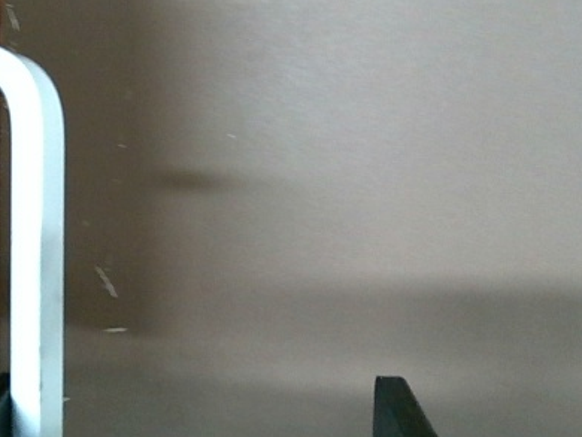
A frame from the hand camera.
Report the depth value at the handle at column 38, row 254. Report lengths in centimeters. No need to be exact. approx. 12 cm
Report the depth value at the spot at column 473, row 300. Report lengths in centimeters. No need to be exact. approx. 26 cm
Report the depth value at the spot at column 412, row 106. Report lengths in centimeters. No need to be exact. approx. 26 cm
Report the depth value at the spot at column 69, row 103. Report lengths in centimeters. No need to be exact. approx. 28 cm
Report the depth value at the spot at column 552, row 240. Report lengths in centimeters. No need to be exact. approx. 26 cm
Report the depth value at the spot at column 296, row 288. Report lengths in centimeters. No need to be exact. approx. 27 cm
